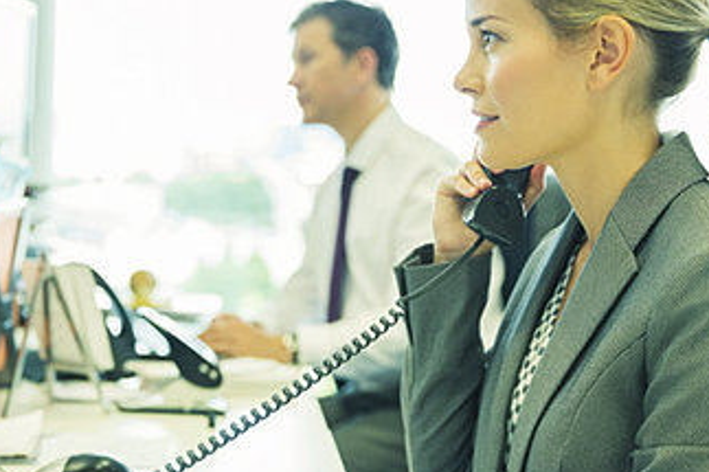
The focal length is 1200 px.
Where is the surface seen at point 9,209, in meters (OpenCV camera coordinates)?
(-0.53, -0.04, 1.83)

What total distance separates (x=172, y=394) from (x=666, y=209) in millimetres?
1001

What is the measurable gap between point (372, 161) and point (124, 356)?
47.5 inches

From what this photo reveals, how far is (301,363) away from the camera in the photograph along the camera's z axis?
2.41 m

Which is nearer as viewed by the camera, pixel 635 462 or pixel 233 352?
pixel 635 462

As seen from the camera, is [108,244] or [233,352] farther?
[108,244]

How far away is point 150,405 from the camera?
191 cm

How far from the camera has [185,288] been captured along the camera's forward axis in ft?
12.3

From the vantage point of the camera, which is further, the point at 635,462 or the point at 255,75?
the point at 255,75

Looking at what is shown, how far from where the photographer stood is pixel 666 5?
122 cm

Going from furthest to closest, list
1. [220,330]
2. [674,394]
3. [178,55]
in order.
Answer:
[178,55]
[220,330]
[674,394]

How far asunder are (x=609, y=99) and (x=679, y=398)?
13.9 inches

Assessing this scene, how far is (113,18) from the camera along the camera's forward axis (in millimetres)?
3646

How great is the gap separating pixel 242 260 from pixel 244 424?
2642mm

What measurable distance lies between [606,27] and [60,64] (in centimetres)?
271

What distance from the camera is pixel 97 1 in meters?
3.64

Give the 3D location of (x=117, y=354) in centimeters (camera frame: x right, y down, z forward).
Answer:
(-39, 19, 196)

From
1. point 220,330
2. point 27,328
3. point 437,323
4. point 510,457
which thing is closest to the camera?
point 510,457

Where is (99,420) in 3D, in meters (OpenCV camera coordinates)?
(-0.39, 0.28, 1.81)

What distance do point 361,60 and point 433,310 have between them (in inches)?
68.8

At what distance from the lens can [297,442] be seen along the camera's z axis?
1701 mm

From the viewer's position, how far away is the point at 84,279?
190cm

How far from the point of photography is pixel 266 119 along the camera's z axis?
12.1ft
